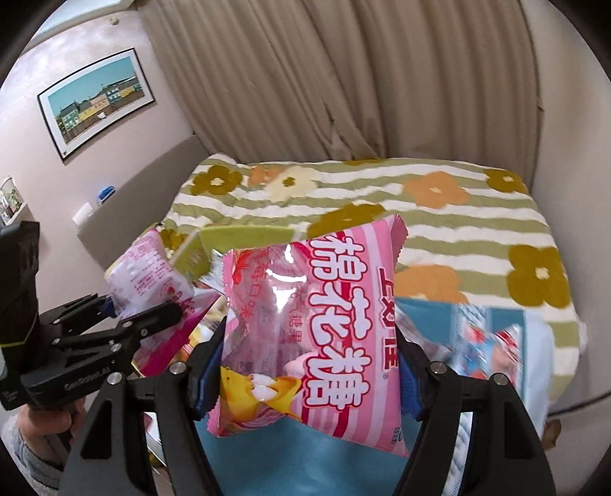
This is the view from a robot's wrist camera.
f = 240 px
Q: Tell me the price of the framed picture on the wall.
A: Can't tell its price from the photo
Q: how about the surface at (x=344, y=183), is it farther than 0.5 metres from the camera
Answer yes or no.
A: yes
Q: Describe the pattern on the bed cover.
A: Green and cream stripes with large flowers
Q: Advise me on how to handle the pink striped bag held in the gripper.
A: Grip it gently so the soft plastic packaging doesn't burst or get crushed.
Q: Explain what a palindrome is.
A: A palindrome is a word or phrase that reads the same forwards and backwards.
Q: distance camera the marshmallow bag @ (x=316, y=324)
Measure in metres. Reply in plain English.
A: The depth is 0.087 metres.
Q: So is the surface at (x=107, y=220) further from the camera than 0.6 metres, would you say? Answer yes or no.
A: yes
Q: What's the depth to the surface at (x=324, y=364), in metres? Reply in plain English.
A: About 0.082 metres.
